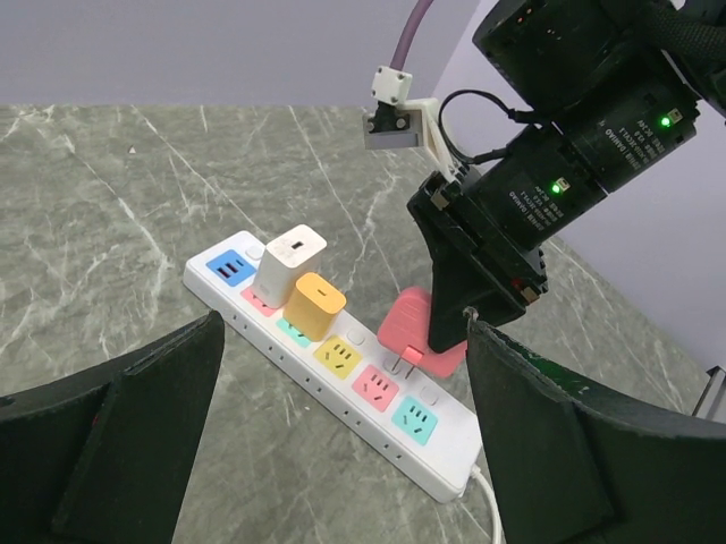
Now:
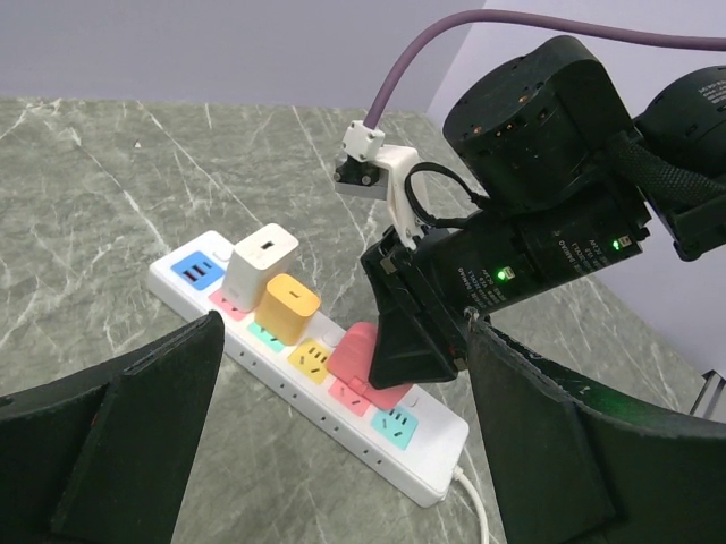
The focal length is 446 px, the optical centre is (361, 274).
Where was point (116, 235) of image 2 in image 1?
[111, 244]
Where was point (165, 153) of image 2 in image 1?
[160, 158]
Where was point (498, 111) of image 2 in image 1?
moved
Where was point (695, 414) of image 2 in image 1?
[698, 412]
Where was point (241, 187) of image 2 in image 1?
[237, 191]
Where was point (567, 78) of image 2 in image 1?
moved
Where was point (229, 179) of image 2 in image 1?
[225, 183]
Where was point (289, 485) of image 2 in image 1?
[288, 496]
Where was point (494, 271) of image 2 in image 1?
moved
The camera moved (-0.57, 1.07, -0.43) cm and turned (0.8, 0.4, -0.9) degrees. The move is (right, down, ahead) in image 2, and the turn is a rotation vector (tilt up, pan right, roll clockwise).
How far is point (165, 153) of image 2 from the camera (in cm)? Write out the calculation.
In image 1: (160, 158)
Lens distortion: small
Without the rotation = (160, 158) rotated by (-0.8, -0.4, 0.9) degrees = (159, 161)
Parallax in y = 161 - 153 = 8 px, too small to triangulate
Depth: about 51.4 cm
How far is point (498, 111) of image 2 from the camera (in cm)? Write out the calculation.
In image 1: it moved, so can't triangulate
Depth: about 19.5 cm
